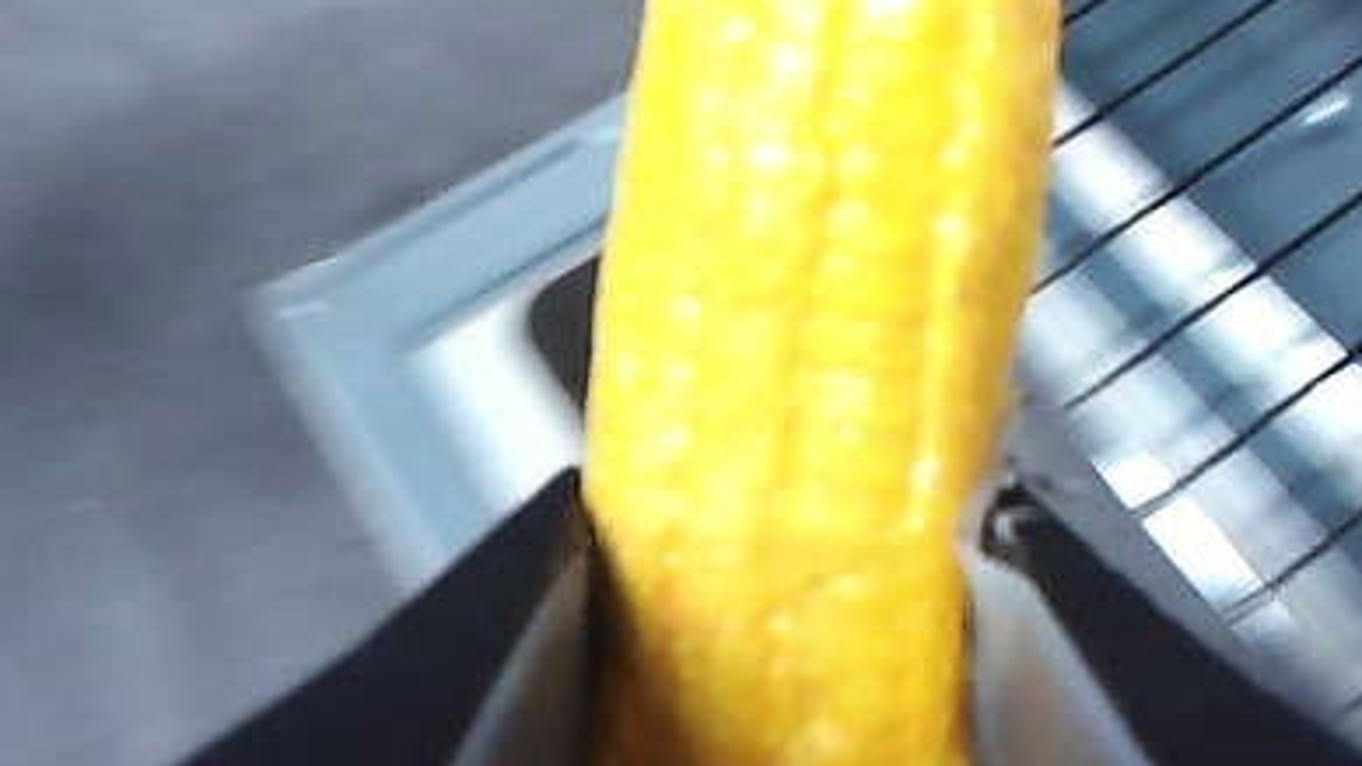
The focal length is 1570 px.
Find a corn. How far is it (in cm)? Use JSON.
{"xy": [831, 176], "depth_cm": 11.1}
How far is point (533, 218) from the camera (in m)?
0.402
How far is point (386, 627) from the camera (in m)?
0.099
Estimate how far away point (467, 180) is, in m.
0.413
